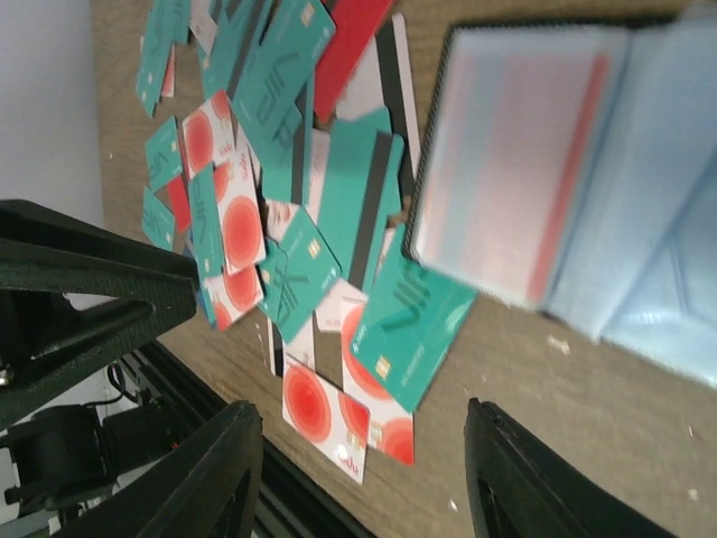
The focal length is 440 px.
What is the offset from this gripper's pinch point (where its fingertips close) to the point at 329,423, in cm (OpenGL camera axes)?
(-1.9, -6.6, -18.8)

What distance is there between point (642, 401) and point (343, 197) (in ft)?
0.549

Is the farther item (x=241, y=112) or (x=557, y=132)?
(x=241, y=112)

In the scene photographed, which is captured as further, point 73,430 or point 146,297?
point 73,430

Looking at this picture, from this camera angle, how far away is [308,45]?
252mm

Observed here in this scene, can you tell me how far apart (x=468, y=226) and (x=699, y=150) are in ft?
0.257

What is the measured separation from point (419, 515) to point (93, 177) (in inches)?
25.83

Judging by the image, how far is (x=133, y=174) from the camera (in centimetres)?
50.2

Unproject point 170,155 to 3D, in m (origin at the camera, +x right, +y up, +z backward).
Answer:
(-0.178, 0.109, -0.417)

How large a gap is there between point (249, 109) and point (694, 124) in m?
0.260

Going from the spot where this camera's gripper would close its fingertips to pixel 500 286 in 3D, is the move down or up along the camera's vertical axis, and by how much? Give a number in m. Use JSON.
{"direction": "up", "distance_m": 0.028}

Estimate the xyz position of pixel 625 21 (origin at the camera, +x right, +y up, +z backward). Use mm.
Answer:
(88, 81, -141)

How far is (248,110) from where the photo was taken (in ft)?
1.006

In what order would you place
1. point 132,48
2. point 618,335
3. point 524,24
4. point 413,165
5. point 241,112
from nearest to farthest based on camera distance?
point 618,335 → point 524,24 → point 413,165 → point 241,112 → point 132,48

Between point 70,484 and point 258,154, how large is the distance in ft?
1.115

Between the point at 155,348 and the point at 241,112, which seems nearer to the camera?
the point at 241,112

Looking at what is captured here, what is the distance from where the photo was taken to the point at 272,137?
288 millimetres

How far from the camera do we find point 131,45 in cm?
46.1

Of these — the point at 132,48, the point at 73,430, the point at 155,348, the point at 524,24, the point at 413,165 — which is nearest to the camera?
the point at 524,24

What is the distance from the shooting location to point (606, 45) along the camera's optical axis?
0.459 feet

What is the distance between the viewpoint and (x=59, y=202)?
629 millimetres

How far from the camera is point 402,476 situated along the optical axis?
242 millimetres

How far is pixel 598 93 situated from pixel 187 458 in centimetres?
15.3

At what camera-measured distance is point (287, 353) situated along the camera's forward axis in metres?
0.309

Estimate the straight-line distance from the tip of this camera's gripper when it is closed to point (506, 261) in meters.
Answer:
0.101

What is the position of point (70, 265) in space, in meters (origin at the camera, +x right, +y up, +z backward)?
(-0.092, 0.001, -0.139)

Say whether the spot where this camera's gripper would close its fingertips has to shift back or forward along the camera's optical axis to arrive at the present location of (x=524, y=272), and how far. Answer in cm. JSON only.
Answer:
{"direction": "forward", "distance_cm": 7.0}
